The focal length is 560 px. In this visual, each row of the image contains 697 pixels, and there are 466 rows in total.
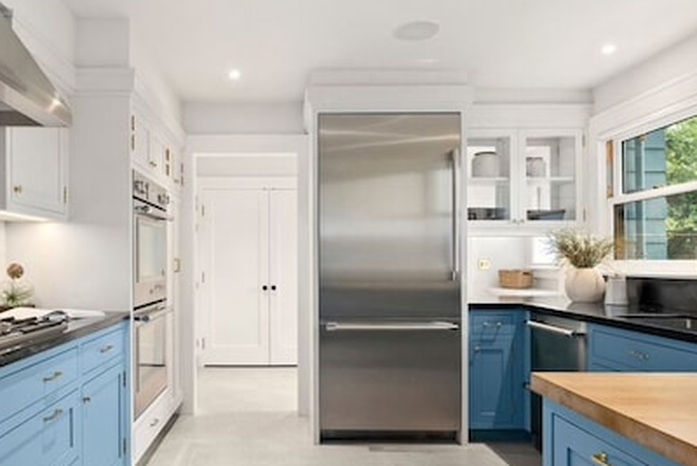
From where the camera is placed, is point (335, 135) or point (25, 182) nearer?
point (25, 182)

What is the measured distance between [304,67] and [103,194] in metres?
1.60

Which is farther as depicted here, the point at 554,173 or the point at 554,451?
the point at 554,173

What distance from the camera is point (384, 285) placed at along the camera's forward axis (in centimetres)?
363

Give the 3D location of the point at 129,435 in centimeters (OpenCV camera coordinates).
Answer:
(-111, 103, 268)

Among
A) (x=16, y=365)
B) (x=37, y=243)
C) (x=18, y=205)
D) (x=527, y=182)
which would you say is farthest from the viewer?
(x=527, y=182)

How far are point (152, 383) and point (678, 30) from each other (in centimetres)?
359

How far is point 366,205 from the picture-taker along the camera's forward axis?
144 inches

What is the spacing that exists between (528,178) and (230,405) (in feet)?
9.64

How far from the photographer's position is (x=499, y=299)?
4.14 metres

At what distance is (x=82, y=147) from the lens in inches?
110

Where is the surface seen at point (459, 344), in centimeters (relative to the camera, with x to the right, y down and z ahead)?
(70, 73, 367)

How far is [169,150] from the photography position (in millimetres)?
3844

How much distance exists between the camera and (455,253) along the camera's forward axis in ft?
12.1

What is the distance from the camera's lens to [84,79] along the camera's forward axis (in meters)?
2.82

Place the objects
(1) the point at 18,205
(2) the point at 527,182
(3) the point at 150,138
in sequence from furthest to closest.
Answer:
(2) the point at 527,182 → (3) the point at 150,138 → (1) the point at 18,205

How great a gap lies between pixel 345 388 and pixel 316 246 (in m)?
0.94

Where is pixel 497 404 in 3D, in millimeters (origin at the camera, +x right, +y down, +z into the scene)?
(964, 1126, 3735)

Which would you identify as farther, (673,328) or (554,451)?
(673,328)

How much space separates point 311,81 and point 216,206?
2.89 metres

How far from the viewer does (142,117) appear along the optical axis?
122 inches

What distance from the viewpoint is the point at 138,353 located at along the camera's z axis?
9.50 ft

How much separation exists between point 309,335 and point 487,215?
158cm
